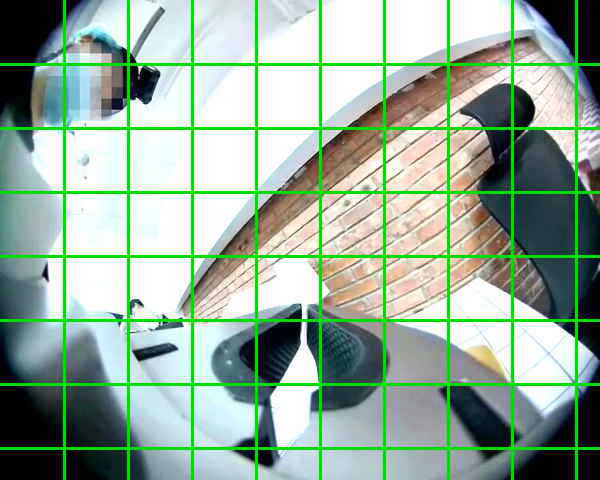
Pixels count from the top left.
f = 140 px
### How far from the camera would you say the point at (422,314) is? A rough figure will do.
About 33 cm.

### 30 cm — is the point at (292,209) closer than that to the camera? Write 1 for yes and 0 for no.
0

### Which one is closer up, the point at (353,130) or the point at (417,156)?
The point at (417,156).

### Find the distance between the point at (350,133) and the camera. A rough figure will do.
About 48 cm.

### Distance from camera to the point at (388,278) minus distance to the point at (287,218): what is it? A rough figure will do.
About -21 cm.

